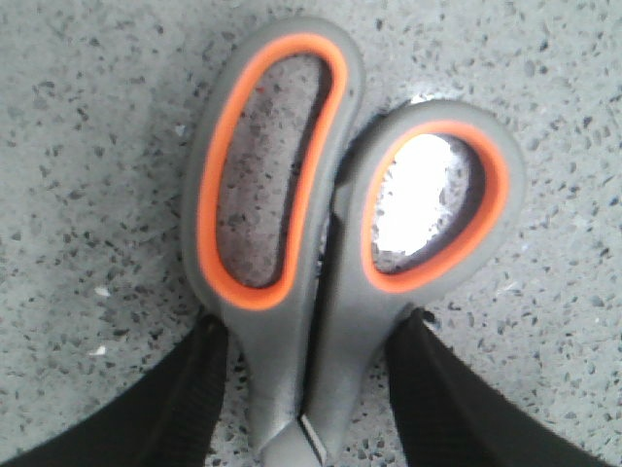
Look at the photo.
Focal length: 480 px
What's the depth of the spot at pixel (211, 25) in this frame, in inches? Just the number.
Answer: 4.5
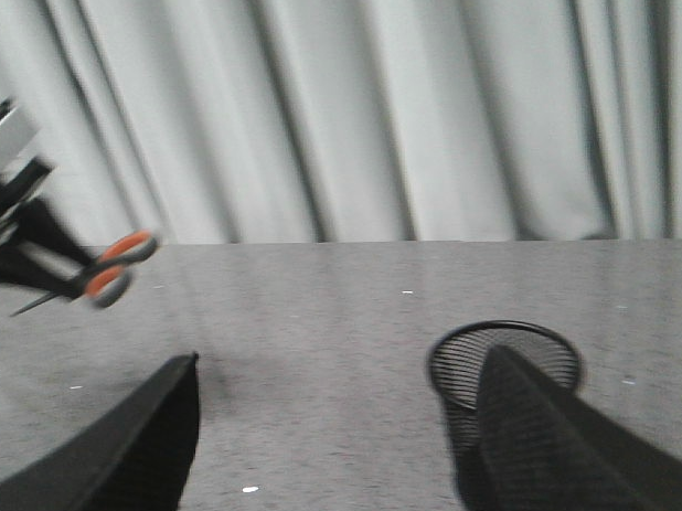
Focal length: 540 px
What's the depth of the spot at pixel (3, 238) in this frame, in inches? Just the number.
Answer: 15.8
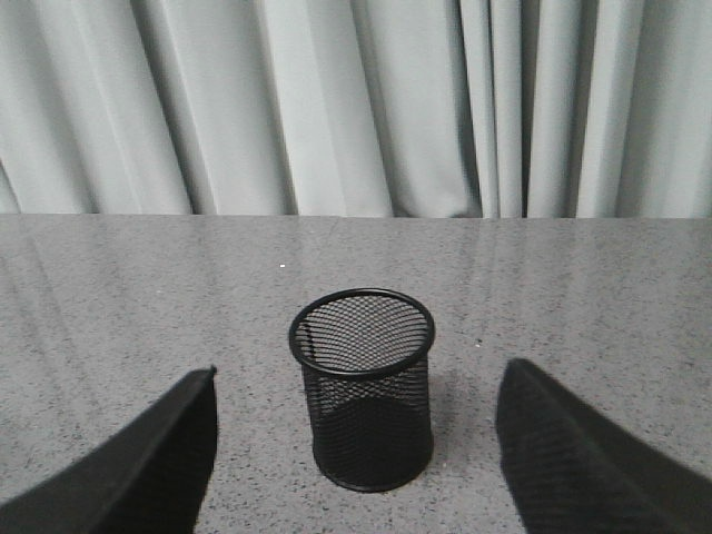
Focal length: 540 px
What's the depth of the spot at pixel (454, 239) in this frame, in inches? Just the number.
Answer: 25.0
